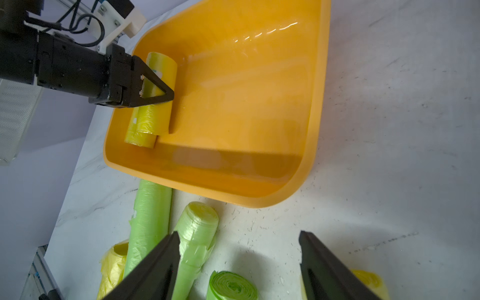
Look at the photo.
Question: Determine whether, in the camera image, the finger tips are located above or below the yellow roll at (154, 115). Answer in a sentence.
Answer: In the camera image, the finger tips are below the yellow roll at (154, 115).

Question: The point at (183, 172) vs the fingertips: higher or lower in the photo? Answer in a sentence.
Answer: The point at (183, 172) is higher in the photo.

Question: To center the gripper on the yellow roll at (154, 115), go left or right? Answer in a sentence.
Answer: To center on the yellow roll at (154, 115), the arm must translate left.

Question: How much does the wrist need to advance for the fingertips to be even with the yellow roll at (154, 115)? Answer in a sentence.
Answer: The forward offset of the yellow roll at (154, 115) from the gripper's fingertips along the gripper's pointing direction is 8.6 inches.

